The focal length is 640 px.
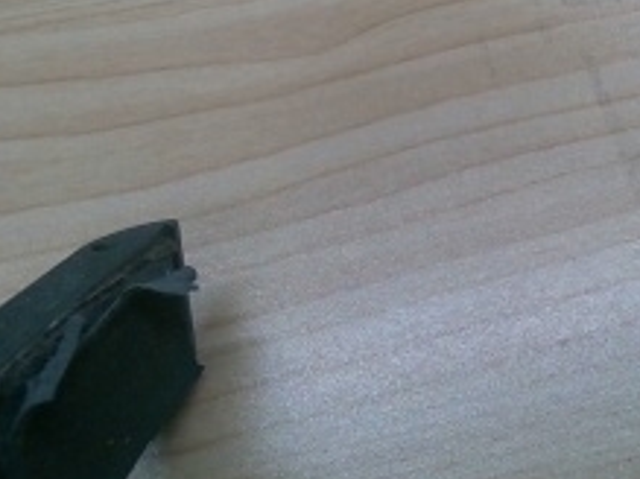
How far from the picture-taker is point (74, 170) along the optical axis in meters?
0.122

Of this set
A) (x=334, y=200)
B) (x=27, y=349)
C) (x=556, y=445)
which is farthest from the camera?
(x=334, y=200)

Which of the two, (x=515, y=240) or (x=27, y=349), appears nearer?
(x=27, y=349)

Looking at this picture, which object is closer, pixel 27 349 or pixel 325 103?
pixel 27 349

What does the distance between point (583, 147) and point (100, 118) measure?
3.53 inches

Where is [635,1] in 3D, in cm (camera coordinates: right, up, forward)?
(6.4, 4.9, 11.8)

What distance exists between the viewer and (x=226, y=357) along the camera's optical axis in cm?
10.5

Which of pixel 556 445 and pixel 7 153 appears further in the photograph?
pixel 7 153

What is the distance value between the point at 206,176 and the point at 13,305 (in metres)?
0.050

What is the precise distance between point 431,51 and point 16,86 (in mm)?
80

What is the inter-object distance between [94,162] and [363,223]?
51 millimetres

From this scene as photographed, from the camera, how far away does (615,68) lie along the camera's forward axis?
11.3cm

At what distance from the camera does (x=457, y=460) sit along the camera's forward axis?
0.308ft

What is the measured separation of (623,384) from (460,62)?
0.216ft

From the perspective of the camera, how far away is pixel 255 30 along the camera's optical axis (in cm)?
12.9

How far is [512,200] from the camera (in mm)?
107

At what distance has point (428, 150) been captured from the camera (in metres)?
0.113

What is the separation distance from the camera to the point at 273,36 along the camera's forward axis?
12.8cm

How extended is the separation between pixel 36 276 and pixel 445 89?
78 millimetres

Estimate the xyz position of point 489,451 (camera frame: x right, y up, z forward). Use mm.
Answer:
(25, -32, 93)

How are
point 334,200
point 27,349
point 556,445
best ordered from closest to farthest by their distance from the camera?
point 27,349
point 556,445
point 334,200

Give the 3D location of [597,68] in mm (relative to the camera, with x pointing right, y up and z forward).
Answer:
(53, 33, 114)

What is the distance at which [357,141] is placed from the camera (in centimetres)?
11.6
